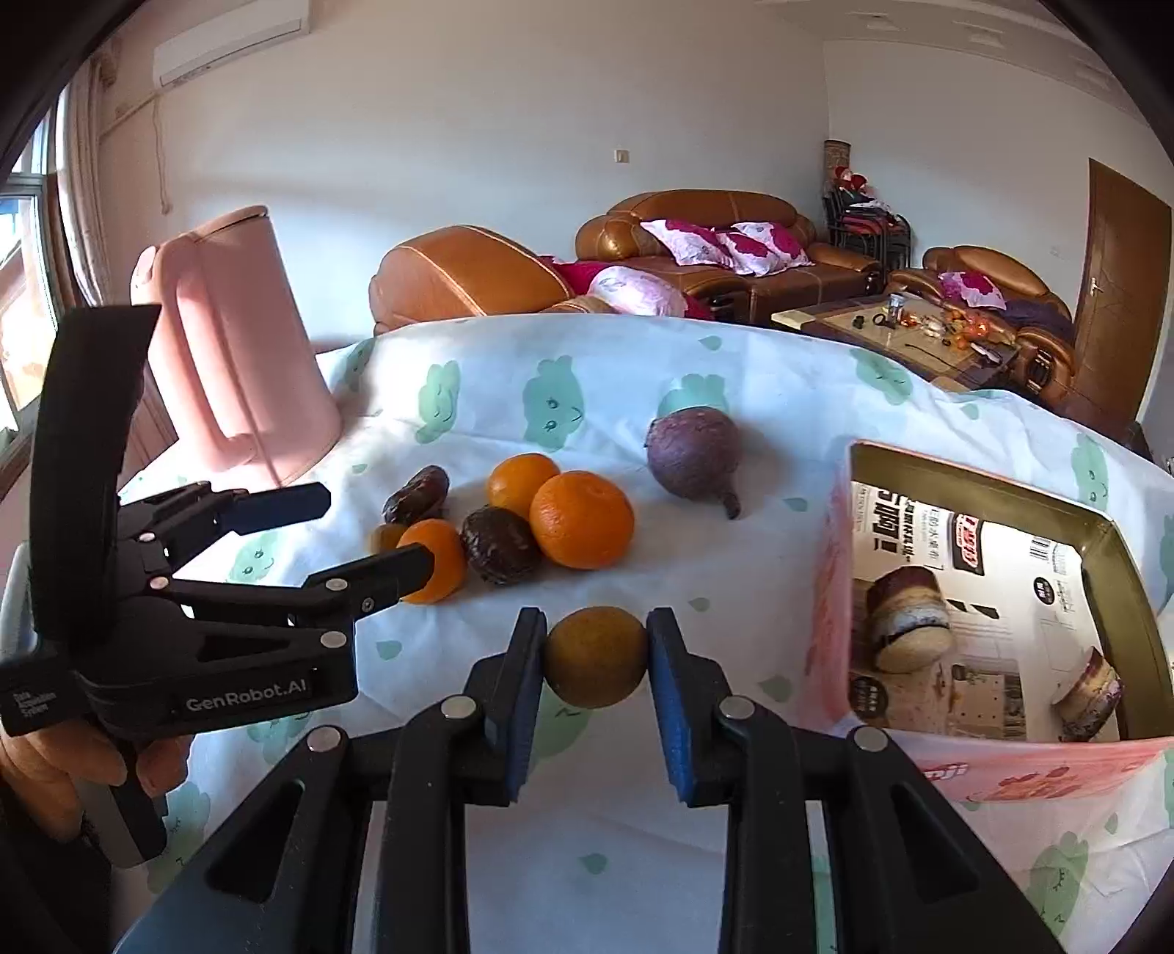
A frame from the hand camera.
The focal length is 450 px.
Question: Is the fruit at (580,518)'s width bigger than 1 in?
A. Yes
B. No
Answer: A

